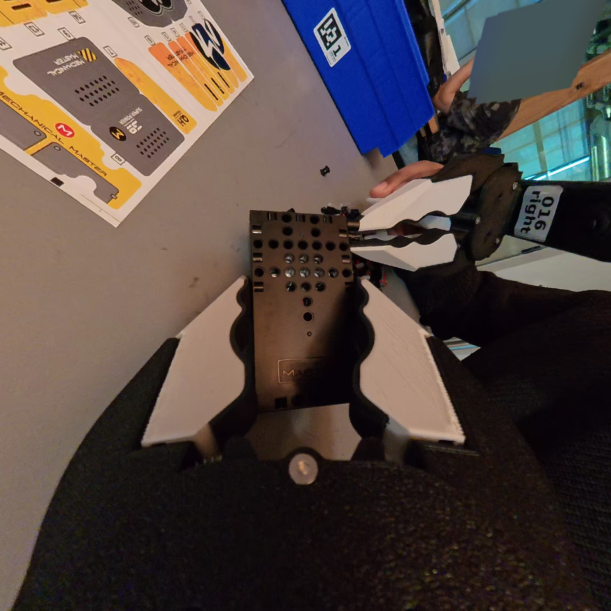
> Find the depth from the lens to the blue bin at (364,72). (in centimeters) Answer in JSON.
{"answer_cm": 31.7}
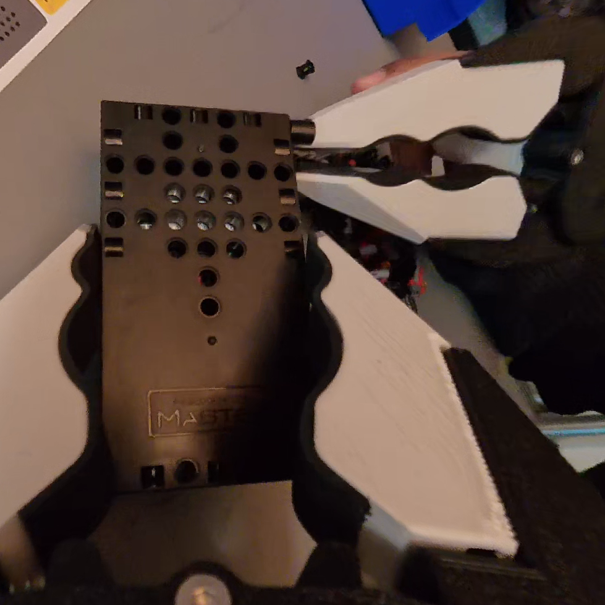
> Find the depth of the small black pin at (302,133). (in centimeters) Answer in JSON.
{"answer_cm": 16.4}
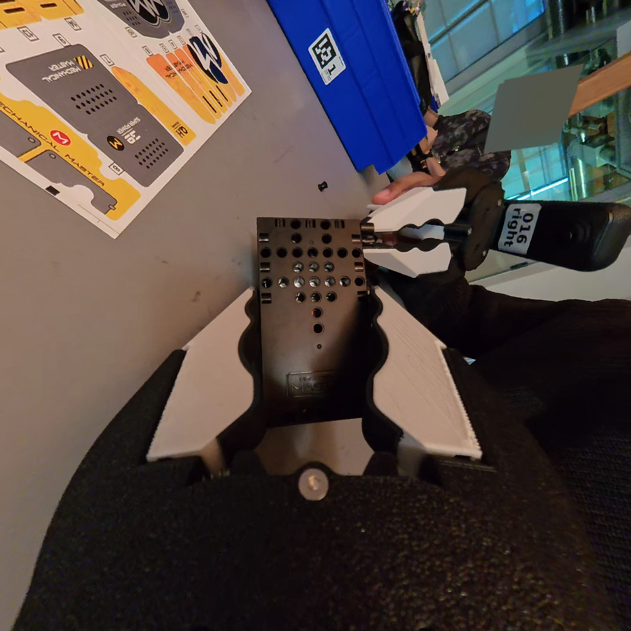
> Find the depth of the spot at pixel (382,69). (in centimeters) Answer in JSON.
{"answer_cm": 31.0}
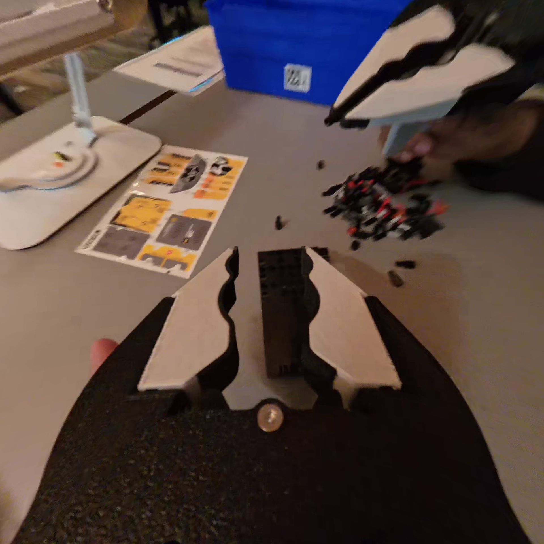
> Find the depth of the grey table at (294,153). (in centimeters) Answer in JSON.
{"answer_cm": 31.7}
